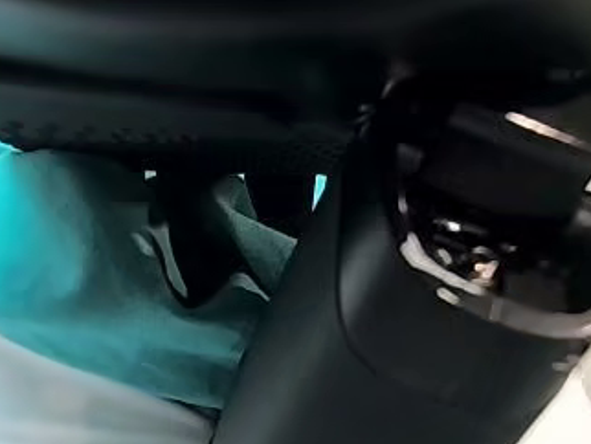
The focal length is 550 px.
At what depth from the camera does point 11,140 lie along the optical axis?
8.1 cm

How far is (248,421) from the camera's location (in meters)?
0.07

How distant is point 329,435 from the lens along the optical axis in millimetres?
66

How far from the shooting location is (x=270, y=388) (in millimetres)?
68

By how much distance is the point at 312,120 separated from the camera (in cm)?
6.2

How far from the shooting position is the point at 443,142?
2.33 inches

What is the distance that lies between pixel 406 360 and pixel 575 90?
3.3 centimetres

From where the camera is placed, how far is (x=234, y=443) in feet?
0.25

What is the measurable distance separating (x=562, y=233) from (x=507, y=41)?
2.1 cm

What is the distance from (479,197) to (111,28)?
0.04 m

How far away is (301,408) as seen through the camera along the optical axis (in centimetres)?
6.5

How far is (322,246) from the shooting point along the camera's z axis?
2.54 inches

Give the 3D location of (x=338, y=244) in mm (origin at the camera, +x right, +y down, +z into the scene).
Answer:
(5, 3, 61)

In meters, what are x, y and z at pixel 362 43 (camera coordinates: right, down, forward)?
(0.006, -0.017, 0.056)

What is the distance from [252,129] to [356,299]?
0.02 meters

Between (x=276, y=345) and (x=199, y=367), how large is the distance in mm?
34

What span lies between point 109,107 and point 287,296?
3.1cm

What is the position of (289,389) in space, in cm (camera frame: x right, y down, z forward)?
(-0.1, 2.0, 6.6)
